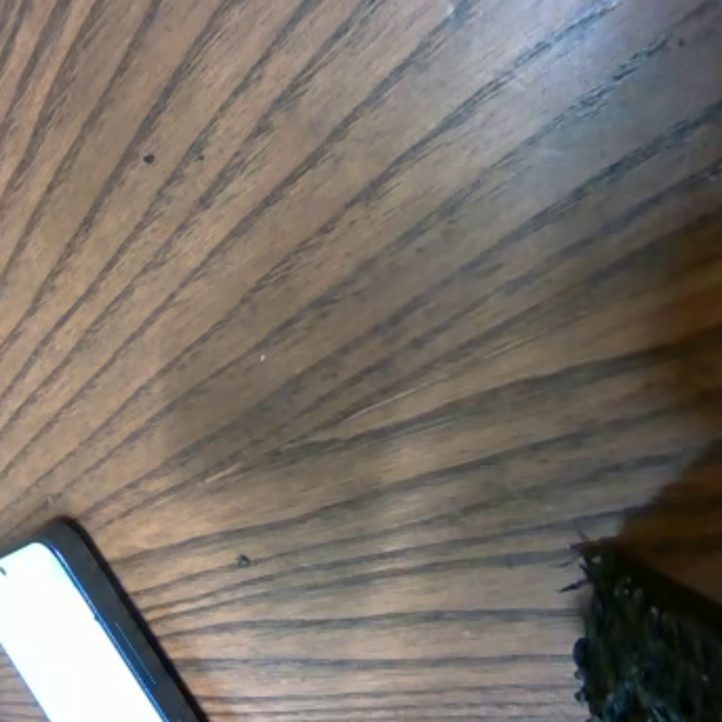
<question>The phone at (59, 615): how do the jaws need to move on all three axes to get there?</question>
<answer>0.056 m to the left; 0.070 m down; 0.061 m forward</answer>
